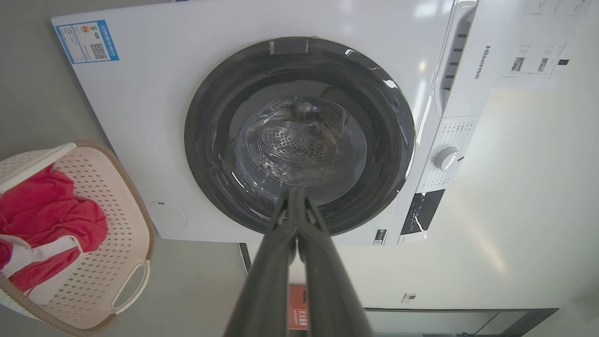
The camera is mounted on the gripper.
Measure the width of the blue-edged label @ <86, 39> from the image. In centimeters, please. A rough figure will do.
I'd say 7 cm.

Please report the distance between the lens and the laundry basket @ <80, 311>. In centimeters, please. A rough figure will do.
The camera is 41 cm from the laundry basket @ <80, 311>.

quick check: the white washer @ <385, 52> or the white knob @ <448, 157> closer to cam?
It looks like the white washer is nearer.

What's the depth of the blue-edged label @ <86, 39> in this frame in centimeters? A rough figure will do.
Approximately 43 cm.

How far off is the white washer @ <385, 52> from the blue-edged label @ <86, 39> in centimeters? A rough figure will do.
I'd say 59 cm.

